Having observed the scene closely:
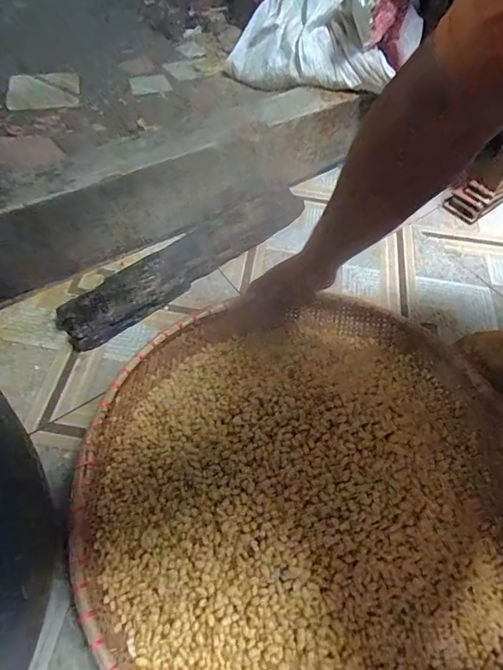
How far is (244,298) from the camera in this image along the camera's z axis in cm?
59.3

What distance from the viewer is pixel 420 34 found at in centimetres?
78.9

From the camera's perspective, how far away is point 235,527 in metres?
0.400

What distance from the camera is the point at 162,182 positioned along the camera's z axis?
2.275 ft

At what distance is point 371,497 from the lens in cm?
38.3

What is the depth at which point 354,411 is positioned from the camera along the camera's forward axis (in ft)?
1.385

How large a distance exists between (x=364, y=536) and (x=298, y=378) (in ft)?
0.553

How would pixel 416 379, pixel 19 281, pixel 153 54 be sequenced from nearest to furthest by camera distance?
pixel 416 379
pixel 19 281
pixel 153 54

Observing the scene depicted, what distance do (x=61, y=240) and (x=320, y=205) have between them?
505 millimetres

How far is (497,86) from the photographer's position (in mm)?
355

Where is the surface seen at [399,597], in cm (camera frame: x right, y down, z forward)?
(13.9, 24.6, 38.5)

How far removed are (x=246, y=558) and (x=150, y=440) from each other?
0.589 ft

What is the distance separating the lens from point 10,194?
0.579m

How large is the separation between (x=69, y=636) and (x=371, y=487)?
1.199 ft

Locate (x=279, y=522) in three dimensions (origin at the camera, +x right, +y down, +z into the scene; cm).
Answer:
(2.7, 17.8, 38.9)

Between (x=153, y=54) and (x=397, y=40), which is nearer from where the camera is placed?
(x=397, y=40)

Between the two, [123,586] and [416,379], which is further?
[416,379]

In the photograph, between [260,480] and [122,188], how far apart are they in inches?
19.58

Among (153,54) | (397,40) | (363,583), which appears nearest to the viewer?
(363,583)

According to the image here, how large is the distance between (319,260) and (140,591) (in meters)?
0.405

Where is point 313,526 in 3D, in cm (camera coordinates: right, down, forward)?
(5.7, 17.9, 38.4)

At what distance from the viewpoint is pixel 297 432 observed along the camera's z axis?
432 mm

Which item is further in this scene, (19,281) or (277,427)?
(19,281)
